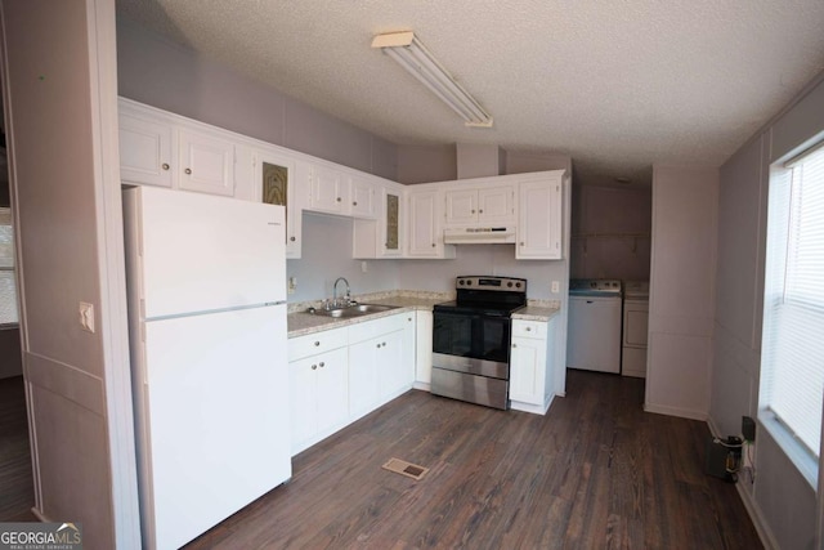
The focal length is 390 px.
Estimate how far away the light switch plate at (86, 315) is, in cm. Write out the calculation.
Edge pixels: (86, 302), (87, 331)
Real span ≈ 12.1 cm
Span in pixels = √((87 - 86)² + (331 - 302)²) = 29 px
Depth = focal length × real span / span in pixels = 390 × 12.1 / 29 = 162.7 cm
